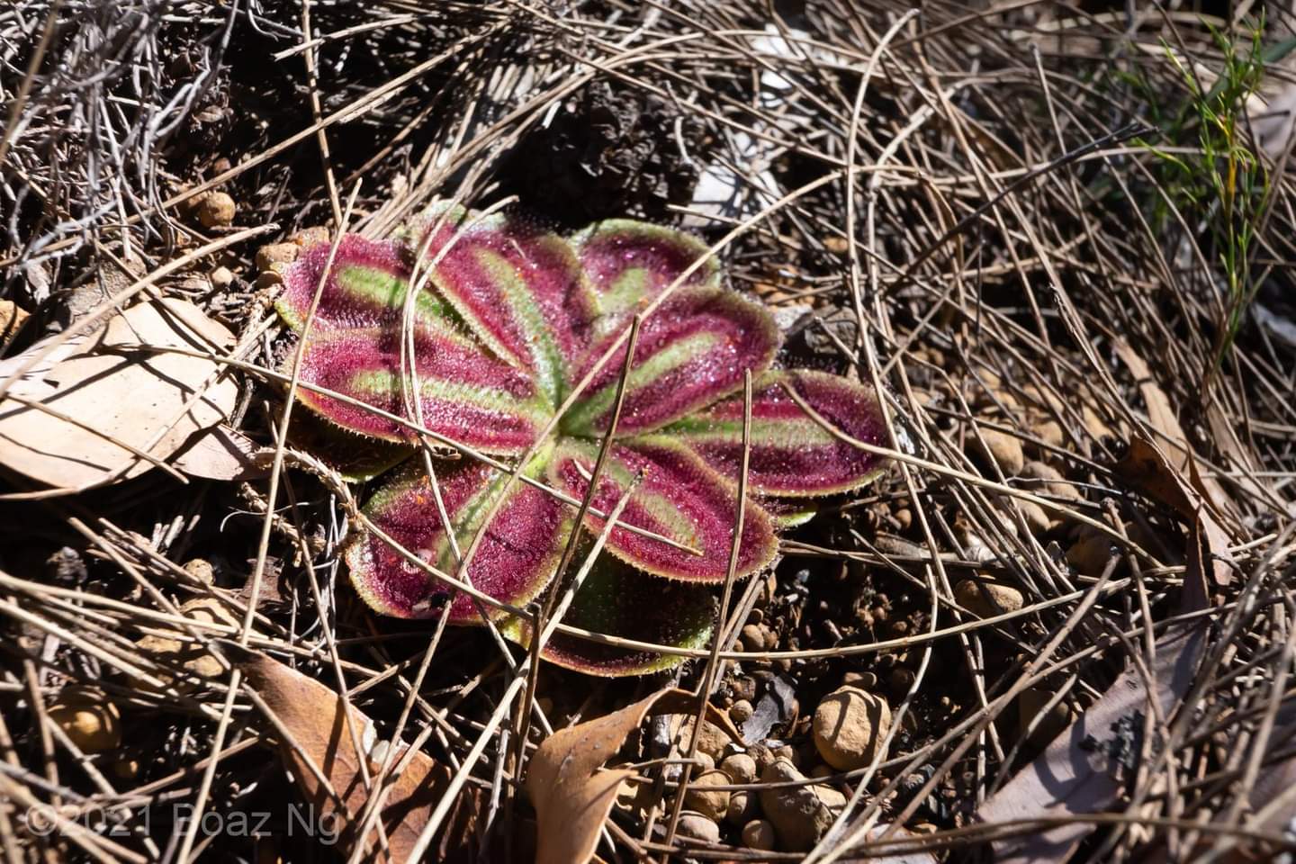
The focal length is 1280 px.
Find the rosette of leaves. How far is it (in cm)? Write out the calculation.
Location: (511, 400)
Opposite edges: (277, 306), (853, 487)
Span in pixels = sqrt((853 - 277)^2 + (487 - 306)^2) = 604 px
Actual span: about 8.4 cm
Depth = focal length * actual span / span in pixels = 1280 * 8.4 / 604 = 17.8 cm
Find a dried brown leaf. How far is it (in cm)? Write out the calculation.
Location: (1190, 509)
Opposite edges: (1137, 438), (1219, 584)
Span in pixels = sqrt((1219 - 1137)^2 + (584 - 438)^2) = 167 px
Actual span: about 2.2 cm
Depth = focal length * actual span / span in pixels = 1280 * 2.2 / 167 = 16.9 cm
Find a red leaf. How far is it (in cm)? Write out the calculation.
Location: (668, 508)
Opposite edges: (556, 451), (769, 560)
Span in pixels = sqrt((769 - 556)^2 + (560 - 451)^2) = 239 px
Actual span: about 3.2 cm
Depth = focal length * actual span / span in pixels = 1280 * 3.2 / 239 = 17.1 cm
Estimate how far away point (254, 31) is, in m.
0.189
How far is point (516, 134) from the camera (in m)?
0.204
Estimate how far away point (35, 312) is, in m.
0.165
